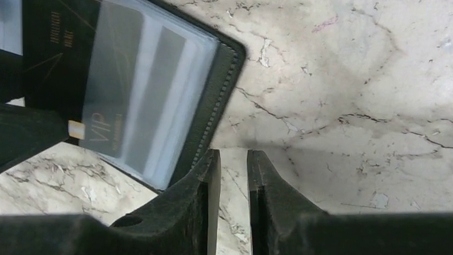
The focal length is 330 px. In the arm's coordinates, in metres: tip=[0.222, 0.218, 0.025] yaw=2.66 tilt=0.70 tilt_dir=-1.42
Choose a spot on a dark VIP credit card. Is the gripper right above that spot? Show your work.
Dark VIP credit card: pixel (81, 32)
Spot straight below the gripper: (248, 145)
Gap right in the image ≈ -0.071 m
Gap up in the image ≈ 0.053 m
Image right, in the arm's axes = (cos(yaw), sin(yaw)) = (cos(2.66), sin(2.66)) = (-0.886, 0.463)
Image up, in the arm's axes = (-sin(yaw), cos(yaw)) = (-0.463, -0.886)
Move = gap right × image right + gap up × image up = -0.071 × (-0.886, 0.463) + 0.053 × (-0.463, -0.886) = (0.038, -0.080) m
New position = tip + move = (0.222, 0.218) + (0.038, -0.080) = (0.260, 0.138) m
Distance to move = √(0.038² + (-0.080)²) = 0.089 m
Lined up (within 0.02 m)? 0.089 ≥ 0.02, so no
